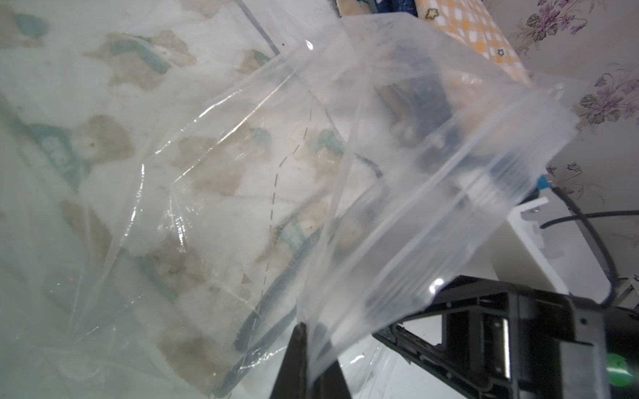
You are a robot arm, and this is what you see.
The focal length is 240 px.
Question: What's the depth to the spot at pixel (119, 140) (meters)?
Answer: 0.214 meters.

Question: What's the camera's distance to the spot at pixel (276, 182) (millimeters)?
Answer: 256 millimeters.

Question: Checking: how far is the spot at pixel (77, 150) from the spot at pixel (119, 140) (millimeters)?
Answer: 31 millimeters.

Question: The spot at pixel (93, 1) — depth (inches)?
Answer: 9.6 inches.

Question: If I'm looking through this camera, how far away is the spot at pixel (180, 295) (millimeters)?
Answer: 199 millimeters.

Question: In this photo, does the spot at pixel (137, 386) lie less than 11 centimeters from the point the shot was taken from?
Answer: Nope.

